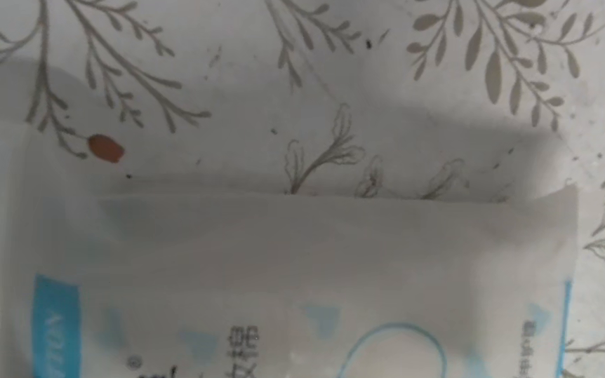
[request] Say the depth of the surface at column 137, row 166.
[reply] I'd estimate 118 millimeters.
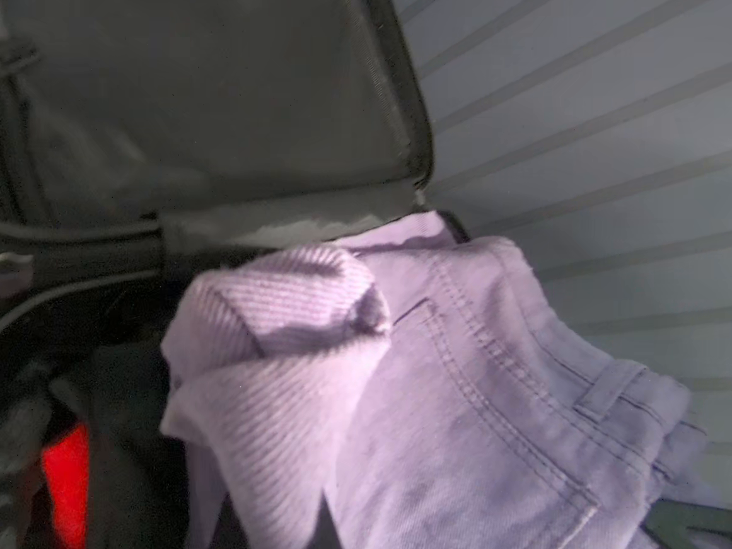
[request] Say the depth of the surface at column 473, row 50.
[reply] I'd estimate 431 millimeters.
